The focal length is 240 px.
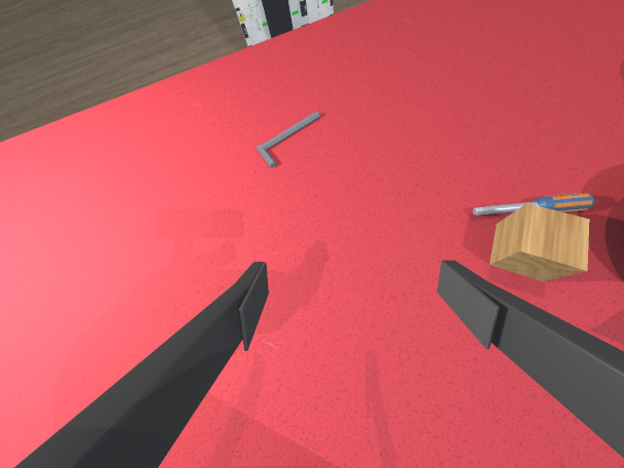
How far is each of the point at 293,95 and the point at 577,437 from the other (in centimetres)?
39.7

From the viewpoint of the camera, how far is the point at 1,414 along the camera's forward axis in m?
0.214

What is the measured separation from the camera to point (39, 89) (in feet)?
5.987

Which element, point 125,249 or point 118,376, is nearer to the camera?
point 118,376

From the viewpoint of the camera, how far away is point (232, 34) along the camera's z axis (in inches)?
70.10

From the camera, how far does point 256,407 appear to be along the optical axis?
19.0cm

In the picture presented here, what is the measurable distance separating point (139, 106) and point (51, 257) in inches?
8.45

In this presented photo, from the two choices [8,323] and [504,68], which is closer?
[8,323]

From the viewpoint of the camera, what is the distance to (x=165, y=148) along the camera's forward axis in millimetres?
302

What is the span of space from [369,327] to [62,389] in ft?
0.875

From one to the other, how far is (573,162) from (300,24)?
5.423 ft

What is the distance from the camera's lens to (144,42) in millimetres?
1882

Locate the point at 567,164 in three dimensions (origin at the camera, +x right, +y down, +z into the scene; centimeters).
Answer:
(24.5, -6.6, 22.7)

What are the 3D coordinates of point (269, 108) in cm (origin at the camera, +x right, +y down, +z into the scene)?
(-5.3, -15.7, 30.4)

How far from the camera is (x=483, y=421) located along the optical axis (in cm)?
16.9

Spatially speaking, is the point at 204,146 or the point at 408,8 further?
the point at 408,8

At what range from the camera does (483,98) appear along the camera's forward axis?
10.54 inches
